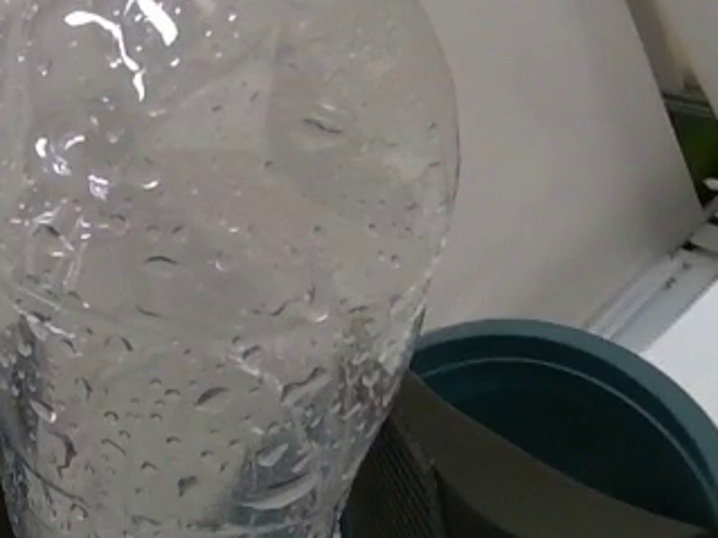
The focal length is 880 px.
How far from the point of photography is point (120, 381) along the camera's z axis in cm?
9.4

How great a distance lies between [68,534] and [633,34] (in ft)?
2.13

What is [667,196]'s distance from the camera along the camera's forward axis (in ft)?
2.48

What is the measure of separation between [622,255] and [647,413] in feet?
1.43

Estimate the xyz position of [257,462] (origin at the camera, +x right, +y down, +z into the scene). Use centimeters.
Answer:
(-1.2, 2.2, 10.0)

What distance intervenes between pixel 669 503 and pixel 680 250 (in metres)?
0.42

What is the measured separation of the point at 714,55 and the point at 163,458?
63.9 centimetres

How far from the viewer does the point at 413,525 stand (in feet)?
0.31

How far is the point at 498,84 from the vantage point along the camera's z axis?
0.63 m

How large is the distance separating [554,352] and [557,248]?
355 mm

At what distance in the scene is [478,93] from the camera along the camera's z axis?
0.62 metres

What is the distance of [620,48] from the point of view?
67.2 cm

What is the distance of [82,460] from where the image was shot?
9.8 cm

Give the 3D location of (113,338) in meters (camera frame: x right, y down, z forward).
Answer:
(-0.026, 0.008, 0.092)

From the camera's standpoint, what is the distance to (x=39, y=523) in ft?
0.35

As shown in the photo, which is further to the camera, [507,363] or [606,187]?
[606,187]

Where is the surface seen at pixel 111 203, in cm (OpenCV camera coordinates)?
(-2.6, -0.7, 9.1)

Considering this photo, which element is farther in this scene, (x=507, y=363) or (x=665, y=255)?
(x=665, y=255)

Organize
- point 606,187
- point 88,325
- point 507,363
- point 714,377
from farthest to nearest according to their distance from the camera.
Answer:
point 606,187
point 714,377
point 507,363
point 88,325

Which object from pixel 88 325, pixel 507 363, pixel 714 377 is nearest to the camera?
pixel 88 325

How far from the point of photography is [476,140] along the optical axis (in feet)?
2.09

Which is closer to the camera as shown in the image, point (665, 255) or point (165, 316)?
point (165, 316)

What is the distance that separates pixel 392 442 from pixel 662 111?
2.197ft
